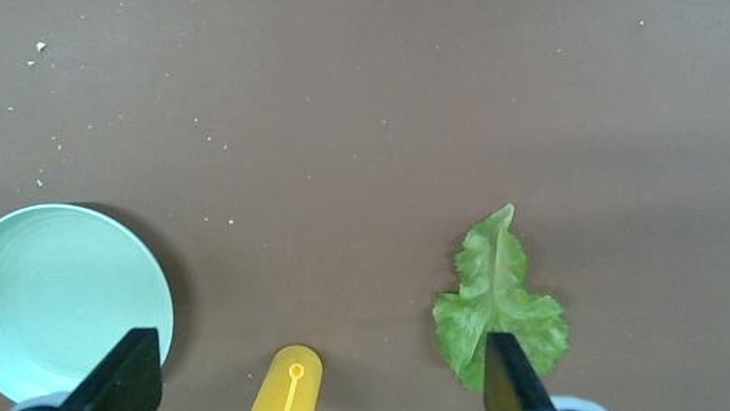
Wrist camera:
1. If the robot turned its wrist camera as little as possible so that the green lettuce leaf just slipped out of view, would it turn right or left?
left
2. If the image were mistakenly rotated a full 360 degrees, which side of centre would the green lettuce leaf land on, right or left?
right
